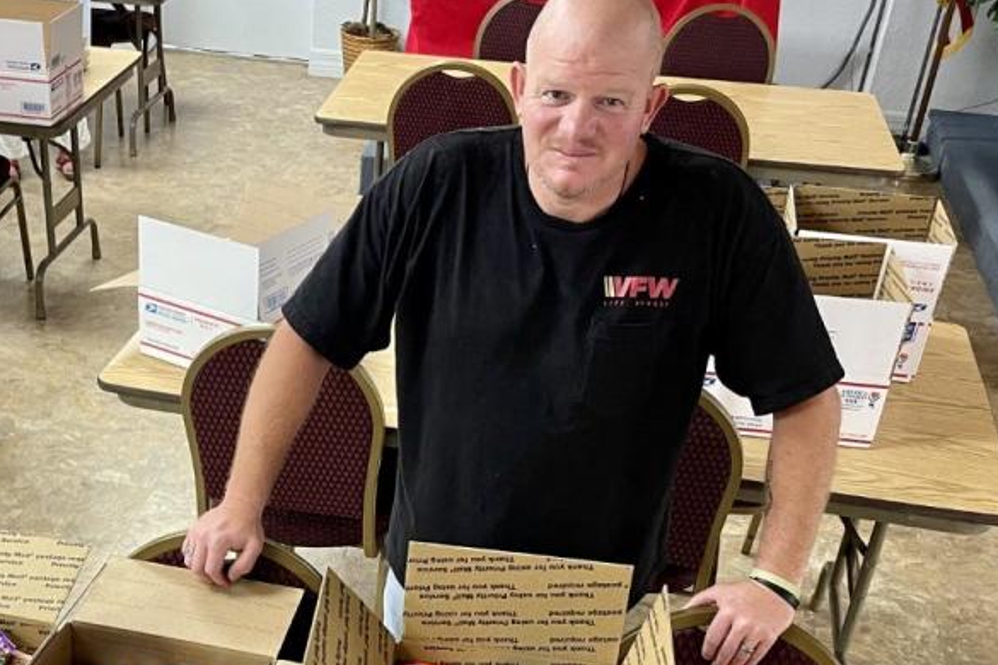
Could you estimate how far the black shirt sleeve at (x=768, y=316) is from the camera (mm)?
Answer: 1921 millimeters
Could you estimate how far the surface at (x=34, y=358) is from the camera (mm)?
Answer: 4103 millimeters
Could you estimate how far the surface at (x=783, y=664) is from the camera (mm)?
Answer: 1955 millimeters
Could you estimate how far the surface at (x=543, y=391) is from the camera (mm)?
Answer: 1990 millimeters
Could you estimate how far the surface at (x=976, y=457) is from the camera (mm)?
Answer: 2602 millimeters
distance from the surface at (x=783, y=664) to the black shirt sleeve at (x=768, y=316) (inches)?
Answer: 14.1 inches
